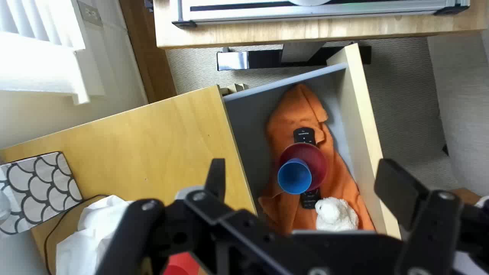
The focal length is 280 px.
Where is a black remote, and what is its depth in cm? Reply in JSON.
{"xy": [304, 134], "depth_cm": 71.1}
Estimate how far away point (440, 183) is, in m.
1.275
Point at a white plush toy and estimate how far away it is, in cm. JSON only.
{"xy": [336, 215], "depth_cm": 66.7}
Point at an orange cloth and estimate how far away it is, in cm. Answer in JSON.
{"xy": [290, 118], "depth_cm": 71.2}
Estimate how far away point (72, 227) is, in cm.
58.6
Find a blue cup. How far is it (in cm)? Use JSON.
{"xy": [294, 177], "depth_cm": 68.0}
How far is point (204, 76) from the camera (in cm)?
127.0
